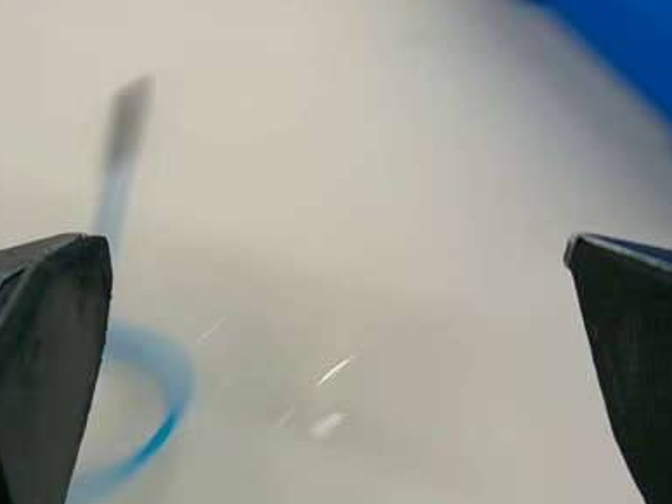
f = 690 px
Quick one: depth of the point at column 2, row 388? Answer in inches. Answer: 2.3 inches.
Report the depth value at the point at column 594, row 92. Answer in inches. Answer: 10.5 inches.
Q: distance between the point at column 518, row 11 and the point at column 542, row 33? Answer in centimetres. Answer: 1.7 centimetres.
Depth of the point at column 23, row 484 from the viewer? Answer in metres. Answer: 0.063 metres.
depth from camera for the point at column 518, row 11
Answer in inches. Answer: 11.6 inches.
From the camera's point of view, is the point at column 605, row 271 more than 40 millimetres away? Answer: Yes.
